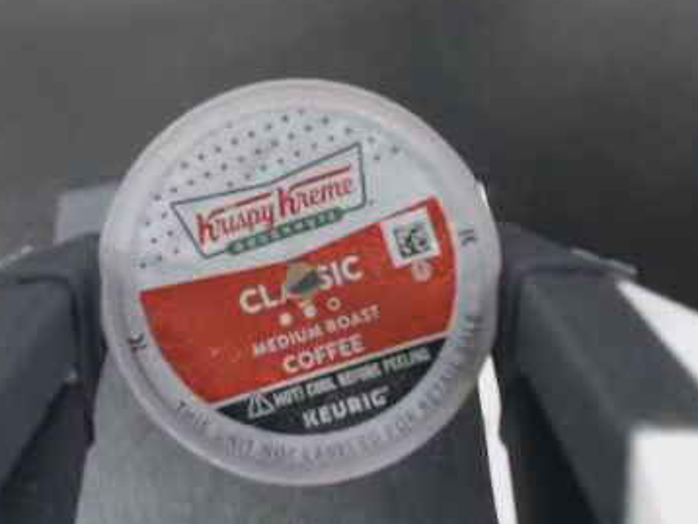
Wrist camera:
<question>From the camera's point of view, which is nearer: the spot at <145, 447> or the spot at <80, 24>? Tell me briefly.</question>
<answer>The spot at <145, 447> is closer.</answer>
<question>Tell me which of the spot at <232, 139> and the spot at <695, 131> sits nearer to the lens. Tell me briefly.</question>
<answer>The spot at <232, 139> sits closer.</answer>
<question>Which lies at the greater depth: the spot at <681, 297> or the spot at <439, 164>? Tell me briefly.</question>
<answer>The spot at <681, 297> is further away.</answer>
